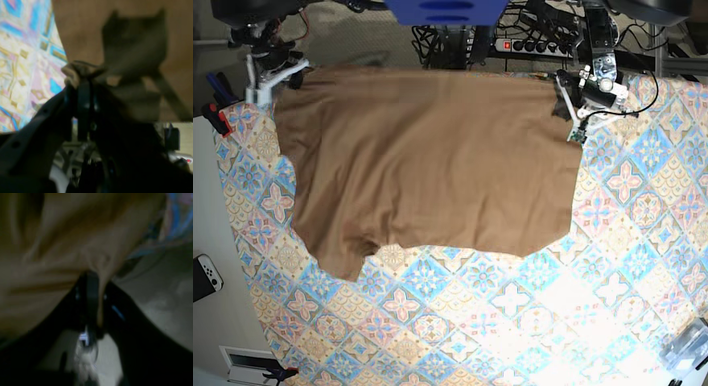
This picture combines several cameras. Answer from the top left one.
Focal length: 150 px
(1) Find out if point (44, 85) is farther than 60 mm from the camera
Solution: Yes
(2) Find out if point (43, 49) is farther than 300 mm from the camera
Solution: No
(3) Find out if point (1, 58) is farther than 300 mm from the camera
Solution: No
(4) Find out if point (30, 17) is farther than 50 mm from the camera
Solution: Yes
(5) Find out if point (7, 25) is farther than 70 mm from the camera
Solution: Yes
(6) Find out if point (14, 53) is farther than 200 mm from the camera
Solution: No
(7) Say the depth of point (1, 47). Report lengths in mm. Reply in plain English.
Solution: It's about 133 mm away.
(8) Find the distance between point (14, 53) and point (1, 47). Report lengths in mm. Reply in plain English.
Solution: The distance is about 14 mm.
